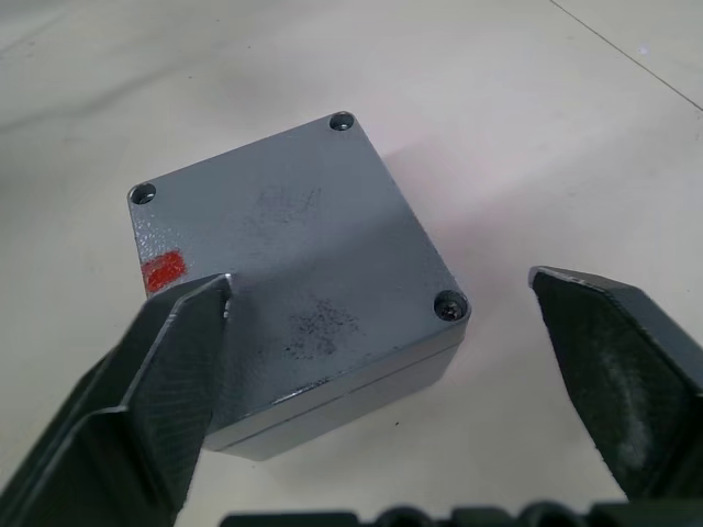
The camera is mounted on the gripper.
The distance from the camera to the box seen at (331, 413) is 11.5 cm.
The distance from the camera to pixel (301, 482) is 12.7 cm.
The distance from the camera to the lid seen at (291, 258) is 10.7 cm.
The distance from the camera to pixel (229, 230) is 11.3 cm.
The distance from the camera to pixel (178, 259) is 10.9 cm.
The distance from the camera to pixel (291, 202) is 11.5 cm.
